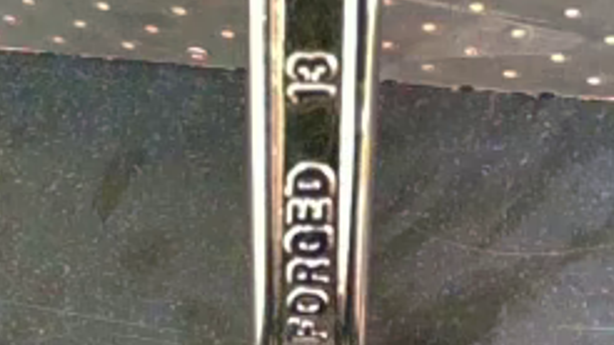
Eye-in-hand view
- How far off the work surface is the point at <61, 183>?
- 0.0 cm
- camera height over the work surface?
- 26.4 cm
